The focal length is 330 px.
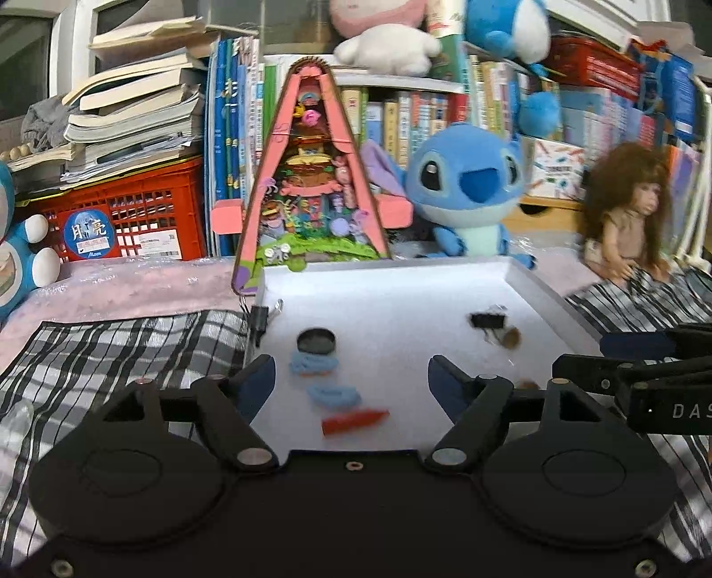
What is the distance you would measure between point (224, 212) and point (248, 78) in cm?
17.0

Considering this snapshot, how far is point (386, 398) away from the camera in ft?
0.745

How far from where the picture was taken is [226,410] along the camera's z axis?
7.6 centimetres

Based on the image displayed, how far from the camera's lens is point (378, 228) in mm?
339

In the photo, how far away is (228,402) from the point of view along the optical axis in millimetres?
81

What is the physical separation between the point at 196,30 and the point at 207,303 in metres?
0.347

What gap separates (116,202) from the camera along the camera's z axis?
0.350m

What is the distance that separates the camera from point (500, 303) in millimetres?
337

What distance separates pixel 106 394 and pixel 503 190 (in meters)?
0.427

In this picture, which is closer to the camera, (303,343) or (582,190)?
(303,343)

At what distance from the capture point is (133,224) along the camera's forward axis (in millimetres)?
372

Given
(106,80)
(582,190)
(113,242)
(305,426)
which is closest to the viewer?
(305,426)

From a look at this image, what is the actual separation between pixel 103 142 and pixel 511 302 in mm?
530

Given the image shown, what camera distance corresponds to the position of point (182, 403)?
0.257 feet

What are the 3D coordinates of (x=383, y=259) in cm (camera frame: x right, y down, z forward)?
(3.3, -2.2, 36.0)

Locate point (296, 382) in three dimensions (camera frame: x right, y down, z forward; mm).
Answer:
(-42, 76, 235)

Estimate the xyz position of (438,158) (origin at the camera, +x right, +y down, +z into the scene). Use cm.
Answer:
(9.1, -13.0, 33.0)

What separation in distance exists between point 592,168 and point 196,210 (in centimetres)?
61.1

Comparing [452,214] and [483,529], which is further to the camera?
[452,214]

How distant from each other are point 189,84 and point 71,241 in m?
0.292

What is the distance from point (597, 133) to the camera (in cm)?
42.3

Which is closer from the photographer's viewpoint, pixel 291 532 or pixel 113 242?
pixel 291 532

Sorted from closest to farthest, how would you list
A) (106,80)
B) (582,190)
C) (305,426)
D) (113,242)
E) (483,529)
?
(483,529) < (305,426) < (106,80) < (113,242) < (582,190)
